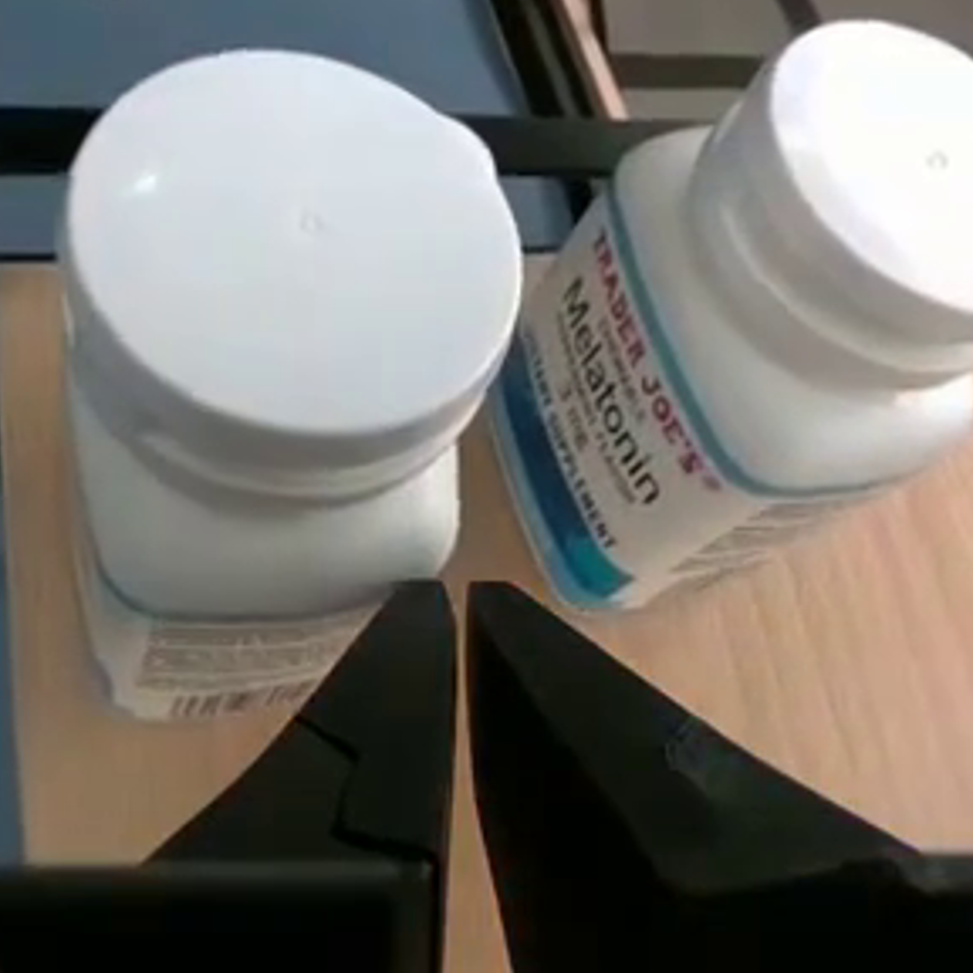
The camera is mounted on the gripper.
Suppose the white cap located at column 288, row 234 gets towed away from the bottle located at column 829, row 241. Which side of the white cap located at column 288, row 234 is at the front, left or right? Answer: Left
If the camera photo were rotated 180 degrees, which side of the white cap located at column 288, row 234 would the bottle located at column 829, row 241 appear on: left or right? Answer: Left
